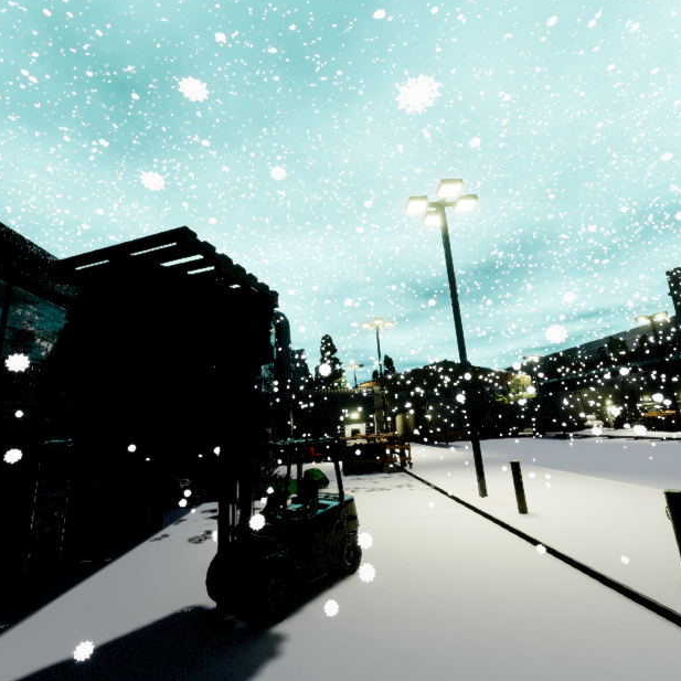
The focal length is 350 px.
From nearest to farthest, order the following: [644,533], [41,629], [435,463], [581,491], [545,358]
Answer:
[41,629]
[644,533]
[581,491]
[435,463]
[545,358]

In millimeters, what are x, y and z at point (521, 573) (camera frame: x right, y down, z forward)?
(2860, 3692, 5613)

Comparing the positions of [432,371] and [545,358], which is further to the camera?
[545,358]

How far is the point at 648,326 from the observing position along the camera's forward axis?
127ft

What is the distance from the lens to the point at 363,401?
26727 mm

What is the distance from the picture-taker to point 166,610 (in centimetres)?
510

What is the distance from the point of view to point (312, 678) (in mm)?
3542

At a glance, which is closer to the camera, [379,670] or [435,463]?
[379,670]

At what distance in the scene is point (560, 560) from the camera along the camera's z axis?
601 cm

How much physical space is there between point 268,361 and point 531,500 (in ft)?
29.0

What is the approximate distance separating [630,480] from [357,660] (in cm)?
1366

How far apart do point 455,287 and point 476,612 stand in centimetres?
922

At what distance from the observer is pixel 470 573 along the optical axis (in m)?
5.69

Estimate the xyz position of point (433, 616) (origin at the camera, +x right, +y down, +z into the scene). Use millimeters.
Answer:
(1180, 3526, 4521)

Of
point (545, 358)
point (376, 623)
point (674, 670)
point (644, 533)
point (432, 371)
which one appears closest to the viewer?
point (674, 670)

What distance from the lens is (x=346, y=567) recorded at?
584cm

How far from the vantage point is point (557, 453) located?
73.5 ft

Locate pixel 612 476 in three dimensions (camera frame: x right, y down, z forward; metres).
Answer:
(10.50, 5.27, 13.74)

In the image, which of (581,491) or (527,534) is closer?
(527,534)

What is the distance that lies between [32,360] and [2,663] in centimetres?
1212

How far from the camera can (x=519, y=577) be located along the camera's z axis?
546 cm

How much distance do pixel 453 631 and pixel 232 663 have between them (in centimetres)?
252

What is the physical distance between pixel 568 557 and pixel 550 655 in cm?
266
